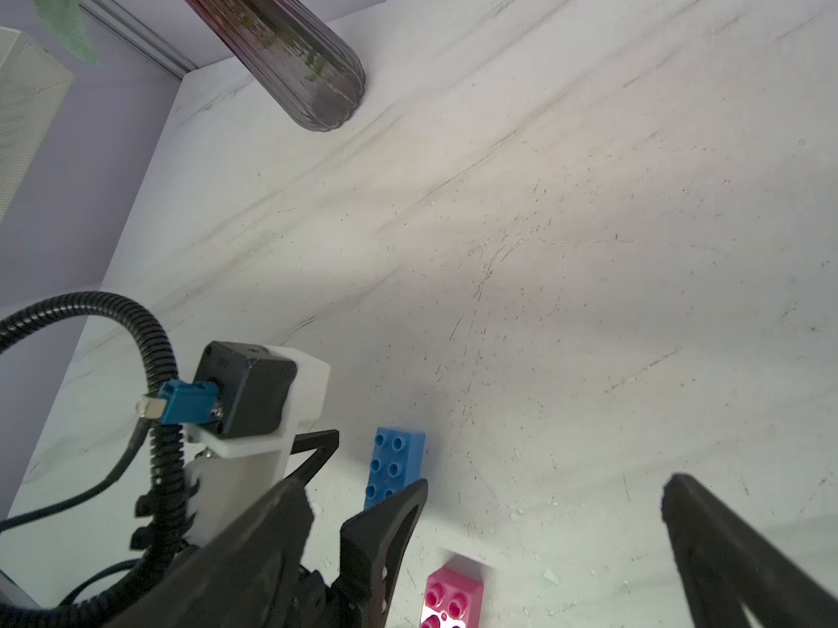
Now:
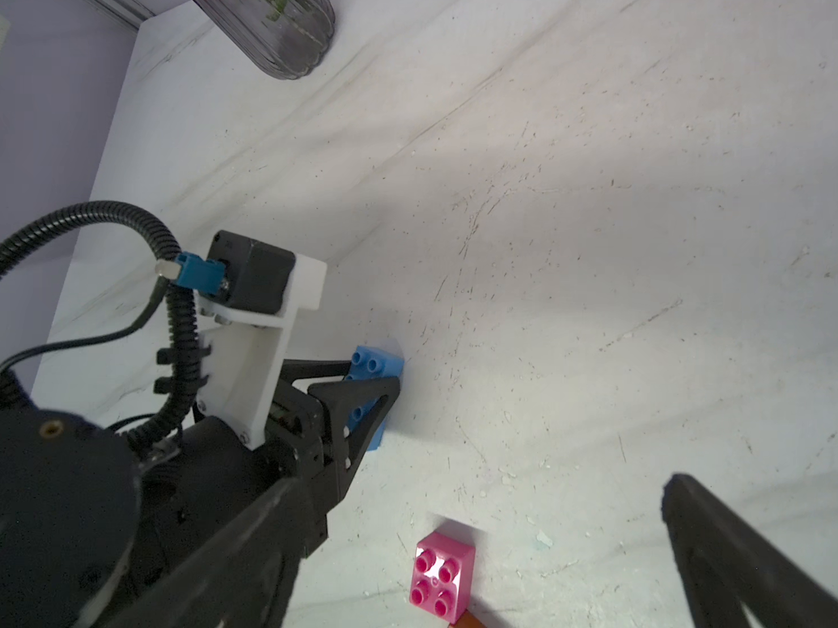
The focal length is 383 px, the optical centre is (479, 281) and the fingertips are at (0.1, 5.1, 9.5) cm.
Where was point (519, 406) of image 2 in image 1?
[528, 444]
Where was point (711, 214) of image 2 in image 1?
[706, 269]
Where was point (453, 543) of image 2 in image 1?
[462, 579]
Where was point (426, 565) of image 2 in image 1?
[436, 600]
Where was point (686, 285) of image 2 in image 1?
[684, 334]
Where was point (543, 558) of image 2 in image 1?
[550, 595]
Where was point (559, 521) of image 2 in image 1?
[565, 559]
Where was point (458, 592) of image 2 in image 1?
[466, 627]
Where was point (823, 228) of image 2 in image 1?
[808, 286]
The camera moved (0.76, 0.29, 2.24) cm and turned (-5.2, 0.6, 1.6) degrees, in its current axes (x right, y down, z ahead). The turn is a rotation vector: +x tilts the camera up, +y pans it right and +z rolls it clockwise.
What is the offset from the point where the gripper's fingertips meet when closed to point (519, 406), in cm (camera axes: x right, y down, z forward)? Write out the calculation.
Same point in image 1: (528, 444)
Lens distortion: small
With the camera's turn undone = (528, 444) rotated by (5.2, -0.6, -1.6) degrees = (526, 403)
Parallax in x = 526 - 519 = 7 px, too small to triangulate
Depth by eye ≈ 25.1 cm
Right of the camera ≈ 2.6 cm
Down from the camera ≈ 7.6 cm
Offset = (right, down, depth) - fingertips = (2.6, 7.6, 25.1) - (0.1, 5.1, 9.5) = (2.5, 2.5, 15.6) cm
If I closed now, would that point be between the fingertips? no
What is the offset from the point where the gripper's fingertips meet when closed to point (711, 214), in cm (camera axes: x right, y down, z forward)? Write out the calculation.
Same point in image 1: (706, 269)
Lens distortion: small, but non-square pixels can throw off triangulation
Depth by eye ≈ 22.9 cm
Right of the camera ≈ 13.9 cm
Down from the camera ≈ -3.8 cm
Offset = (right, down, depth) - fingertips = (13.9, -3.8, 22.9) - (0.1, 5.1, 9.5) = (13.8, -8.9, 13.4) cm
If I closed now, would that point be between the fingertips? no
